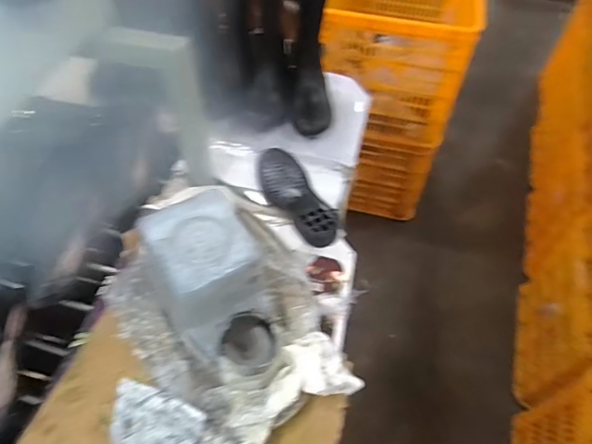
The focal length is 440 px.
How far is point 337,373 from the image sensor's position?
0.467 metres

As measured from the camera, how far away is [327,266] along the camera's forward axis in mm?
620

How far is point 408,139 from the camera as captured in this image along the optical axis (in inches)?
51.70

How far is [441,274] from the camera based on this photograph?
1.521 m

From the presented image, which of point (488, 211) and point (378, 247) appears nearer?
point (378, 247)

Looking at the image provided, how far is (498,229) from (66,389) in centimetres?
161.4

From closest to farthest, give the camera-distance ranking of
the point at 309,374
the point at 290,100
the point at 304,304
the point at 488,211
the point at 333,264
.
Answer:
the point at 309,374 → the point at 304,304 → the point at 333,264 → the point at 290,100 → the point at 488,211

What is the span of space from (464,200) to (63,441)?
1659mm

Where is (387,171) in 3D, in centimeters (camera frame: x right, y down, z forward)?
(30.0, -16.4, 142.3)

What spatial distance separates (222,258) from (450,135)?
1595 mm

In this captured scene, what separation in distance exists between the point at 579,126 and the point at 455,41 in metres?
0.633

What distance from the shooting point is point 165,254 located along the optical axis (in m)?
0.446

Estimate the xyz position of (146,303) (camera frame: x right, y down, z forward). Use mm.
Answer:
(-184, 100, 538)

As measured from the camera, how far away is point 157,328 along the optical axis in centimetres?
52.2

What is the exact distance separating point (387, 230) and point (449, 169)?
1.586 feet

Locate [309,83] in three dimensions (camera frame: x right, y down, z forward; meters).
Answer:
(0.025, -0.244, 0.769)

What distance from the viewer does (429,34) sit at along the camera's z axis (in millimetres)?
1056

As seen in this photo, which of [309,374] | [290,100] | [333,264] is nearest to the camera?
[309,374]

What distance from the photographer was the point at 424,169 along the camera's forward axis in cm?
139.3

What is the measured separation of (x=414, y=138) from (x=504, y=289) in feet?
2.113

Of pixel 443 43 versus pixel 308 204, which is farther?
pixel 443 43

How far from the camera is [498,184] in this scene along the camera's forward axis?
170.4 cm
